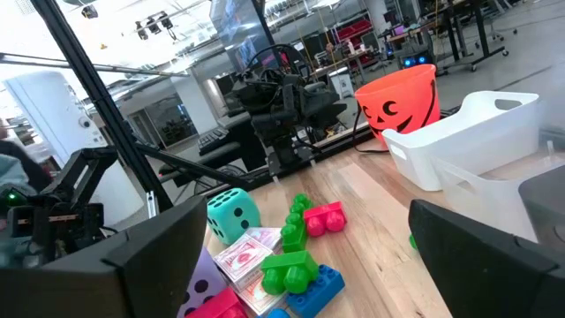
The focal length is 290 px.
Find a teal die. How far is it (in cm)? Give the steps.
Position in the image: (232, 208)
Edge pixels: (211, 228), (254, 200)
Size in the image = √((254 - 211)² + (228 - 200)²) = 51 px
Actual size ≈ 9.6 cm
Distance from the camera = focal length × actual size / size in the image = 290 × 9.6 / 51 = 54.6 cm
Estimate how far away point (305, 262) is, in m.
0.323
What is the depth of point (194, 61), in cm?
495.6
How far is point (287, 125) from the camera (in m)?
0.647
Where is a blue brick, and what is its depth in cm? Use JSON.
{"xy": [306, 304], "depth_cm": 30.8}
